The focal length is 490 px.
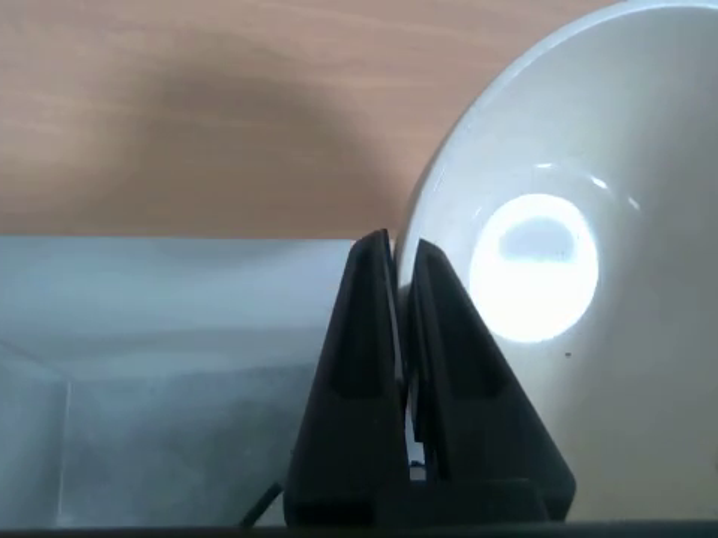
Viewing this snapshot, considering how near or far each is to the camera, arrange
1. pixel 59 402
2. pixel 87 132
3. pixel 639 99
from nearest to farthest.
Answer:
pixel 639 99 < pixel 87 132 < pixel 59 402

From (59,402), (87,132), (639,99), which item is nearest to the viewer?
(639,99)

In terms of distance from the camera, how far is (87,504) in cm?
80.5

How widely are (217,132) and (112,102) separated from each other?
0.043 m

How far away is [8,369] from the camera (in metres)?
0.577

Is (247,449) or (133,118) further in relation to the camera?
(247,449)

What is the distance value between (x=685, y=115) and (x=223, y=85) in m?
0.178

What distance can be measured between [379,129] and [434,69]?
5.3 cm

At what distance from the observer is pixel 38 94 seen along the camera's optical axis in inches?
7.58

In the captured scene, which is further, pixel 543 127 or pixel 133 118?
pixel 133 118

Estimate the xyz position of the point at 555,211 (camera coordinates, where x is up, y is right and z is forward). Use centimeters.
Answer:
(1.8, 6.3, 15.4)

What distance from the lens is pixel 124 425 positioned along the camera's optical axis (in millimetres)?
855

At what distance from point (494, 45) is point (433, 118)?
73 mm

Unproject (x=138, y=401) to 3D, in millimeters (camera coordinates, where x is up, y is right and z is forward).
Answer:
(-238, -395, 872)

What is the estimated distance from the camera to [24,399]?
2.101ft

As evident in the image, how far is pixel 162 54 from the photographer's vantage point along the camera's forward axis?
0.216m

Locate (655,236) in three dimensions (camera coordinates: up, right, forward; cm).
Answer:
(1.0, 9.2, 15.0)

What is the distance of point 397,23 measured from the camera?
263 mm

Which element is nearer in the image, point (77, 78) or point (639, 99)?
point (639, 99)

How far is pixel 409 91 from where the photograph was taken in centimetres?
25.2

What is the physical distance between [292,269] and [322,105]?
0.370 feet

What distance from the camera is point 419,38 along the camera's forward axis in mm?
266

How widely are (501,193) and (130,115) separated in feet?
0.500
